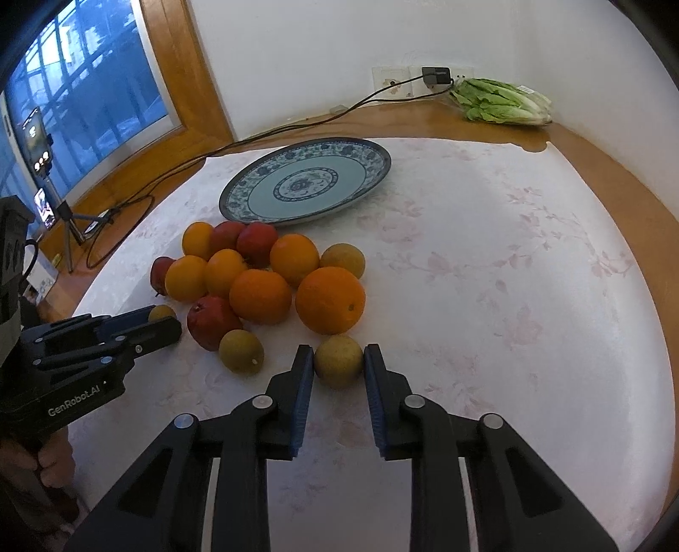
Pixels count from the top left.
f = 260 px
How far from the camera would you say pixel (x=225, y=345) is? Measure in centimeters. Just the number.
12.4
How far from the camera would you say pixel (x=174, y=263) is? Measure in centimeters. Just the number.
16.8
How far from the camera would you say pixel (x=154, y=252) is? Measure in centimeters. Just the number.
24.1
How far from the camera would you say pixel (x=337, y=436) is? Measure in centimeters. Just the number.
10.7
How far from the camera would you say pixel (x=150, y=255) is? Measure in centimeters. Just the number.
23.9
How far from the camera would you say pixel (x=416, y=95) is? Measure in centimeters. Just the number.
47.1
